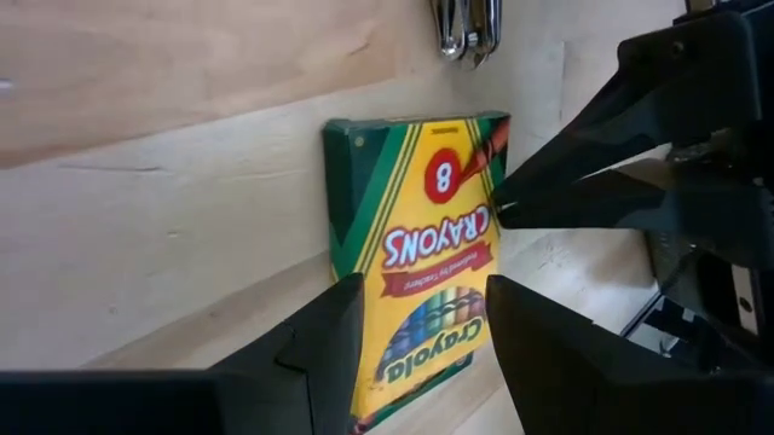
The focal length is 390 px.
(1) The yellow crayon pack at (415,170) closer than 2 in to the fingertips? Format: JSON
Solution: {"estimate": true}
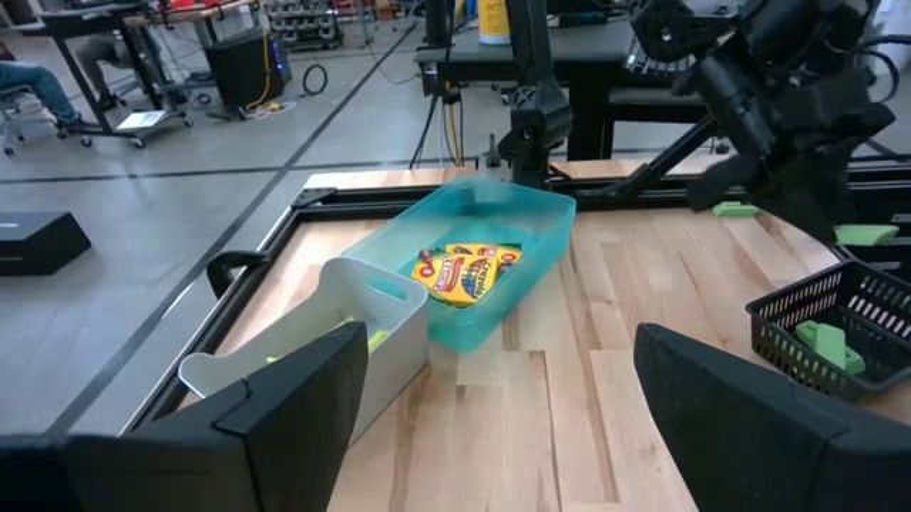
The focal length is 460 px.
(2) The grey bin at (362,292) closer than 7 in to the fingertips? Format: JSON
Solution: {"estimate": false}
